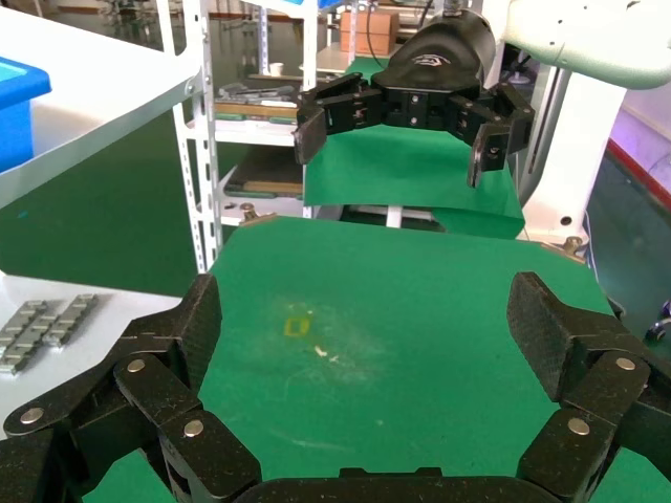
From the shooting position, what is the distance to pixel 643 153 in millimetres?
3238

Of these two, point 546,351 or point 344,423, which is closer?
point 546,351

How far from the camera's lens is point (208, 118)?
1.988 ft

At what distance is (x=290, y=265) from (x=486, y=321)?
316 mm

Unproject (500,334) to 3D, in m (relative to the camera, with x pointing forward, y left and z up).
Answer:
(0.636, -0.230, -0.116)

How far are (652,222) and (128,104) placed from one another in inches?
123.47

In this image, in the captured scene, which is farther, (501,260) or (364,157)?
(364,157)

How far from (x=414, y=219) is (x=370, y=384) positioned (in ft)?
3.988

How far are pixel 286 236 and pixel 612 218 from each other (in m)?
2.663

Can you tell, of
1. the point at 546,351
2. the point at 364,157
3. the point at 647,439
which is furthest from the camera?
the point at 364,157

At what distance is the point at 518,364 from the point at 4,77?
0.608 meters

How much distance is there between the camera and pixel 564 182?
1867 millimetres

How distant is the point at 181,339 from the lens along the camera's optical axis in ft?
0.390

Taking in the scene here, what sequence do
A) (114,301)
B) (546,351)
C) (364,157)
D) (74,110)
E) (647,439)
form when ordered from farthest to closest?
(364,157) > (114,301) > (74,110) > (546,351) > (647,439)

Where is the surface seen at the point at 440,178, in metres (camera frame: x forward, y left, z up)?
(1.468, -0.336, 0.233)

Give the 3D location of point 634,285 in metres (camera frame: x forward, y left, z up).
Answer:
(2.185, -1.436, -0.164)

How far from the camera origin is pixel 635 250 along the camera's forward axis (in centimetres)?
247.7

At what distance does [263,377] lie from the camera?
539 mm

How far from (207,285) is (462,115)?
0.251m

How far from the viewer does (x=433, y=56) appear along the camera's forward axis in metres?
0.360

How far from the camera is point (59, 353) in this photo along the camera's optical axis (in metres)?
0.653

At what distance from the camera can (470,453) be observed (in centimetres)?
47.0

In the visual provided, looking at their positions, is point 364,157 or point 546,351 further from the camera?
point 364,157
